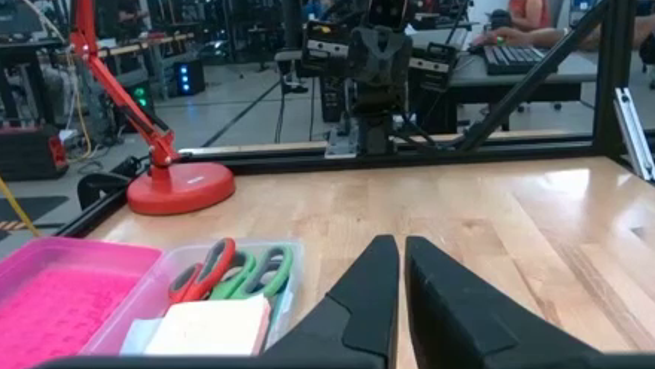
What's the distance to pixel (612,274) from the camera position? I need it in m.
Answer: 0.42 m
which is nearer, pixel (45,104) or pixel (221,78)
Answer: pixel (45,104)
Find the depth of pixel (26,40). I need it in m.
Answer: 4.02 m
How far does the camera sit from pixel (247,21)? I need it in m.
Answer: 5.26 m
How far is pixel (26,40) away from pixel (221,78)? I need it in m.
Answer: 1.91 m
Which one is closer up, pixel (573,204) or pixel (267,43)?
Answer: pixel (573,204)
